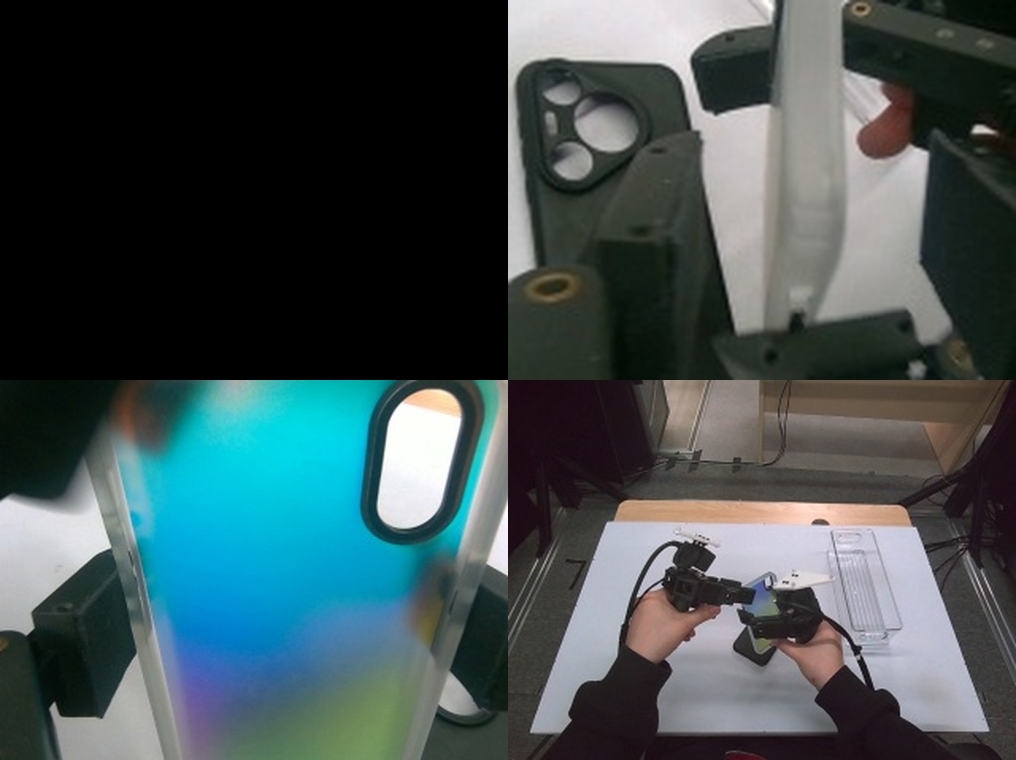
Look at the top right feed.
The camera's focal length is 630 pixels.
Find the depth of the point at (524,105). 268 millimeters.
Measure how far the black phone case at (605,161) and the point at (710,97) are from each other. 102 millimeters.
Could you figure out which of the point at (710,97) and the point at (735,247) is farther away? The point at (735,247).
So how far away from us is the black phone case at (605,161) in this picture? 271 millimeters.
